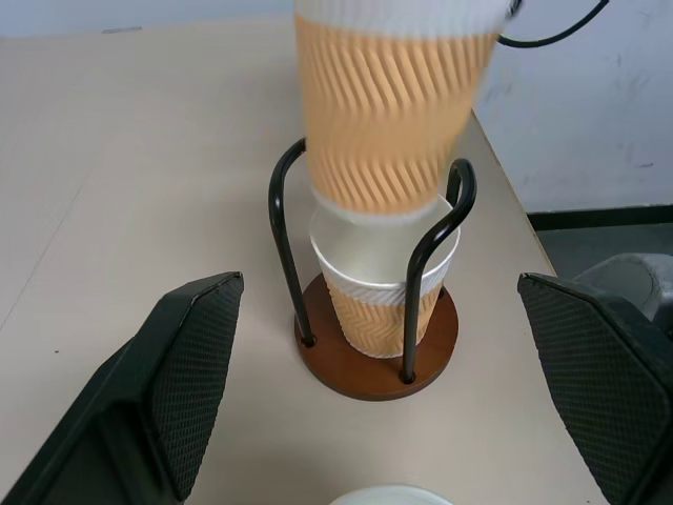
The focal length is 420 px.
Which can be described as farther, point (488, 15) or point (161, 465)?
point (488, 15)

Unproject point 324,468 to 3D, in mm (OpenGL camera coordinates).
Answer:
(-7, -115, -221)

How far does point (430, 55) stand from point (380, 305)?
115 mm

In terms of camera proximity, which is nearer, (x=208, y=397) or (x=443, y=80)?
(x=208, y=397)

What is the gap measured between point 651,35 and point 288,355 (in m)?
0.937

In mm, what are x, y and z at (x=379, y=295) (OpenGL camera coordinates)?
(19, -19, -188)

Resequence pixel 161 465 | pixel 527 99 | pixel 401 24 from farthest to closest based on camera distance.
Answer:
pixel 527 99 > pixel 401 24 > pixel 161 465

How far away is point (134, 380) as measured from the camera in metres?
0.060

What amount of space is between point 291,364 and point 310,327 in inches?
1.17

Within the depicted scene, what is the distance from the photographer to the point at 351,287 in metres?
0.190

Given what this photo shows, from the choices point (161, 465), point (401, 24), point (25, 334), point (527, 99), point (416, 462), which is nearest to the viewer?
point (161, 465)

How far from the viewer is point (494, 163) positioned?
373mm

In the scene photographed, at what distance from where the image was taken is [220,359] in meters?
0.088

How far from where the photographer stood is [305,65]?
0.132m

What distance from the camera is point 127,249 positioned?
333 mm

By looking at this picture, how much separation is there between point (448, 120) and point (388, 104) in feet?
0.075

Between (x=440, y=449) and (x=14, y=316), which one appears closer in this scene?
(x=440, y=449)

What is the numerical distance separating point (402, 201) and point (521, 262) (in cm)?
18.8

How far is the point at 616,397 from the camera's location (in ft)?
0.222

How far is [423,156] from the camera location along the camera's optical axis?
0.463 ft

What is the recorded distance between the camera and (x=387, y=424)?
23.5cm

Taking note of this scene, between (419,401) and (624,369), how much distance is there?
18.9 centimetres

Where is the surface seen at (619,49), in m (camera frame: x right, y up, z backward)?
(0.547, 0.395, -0.791)
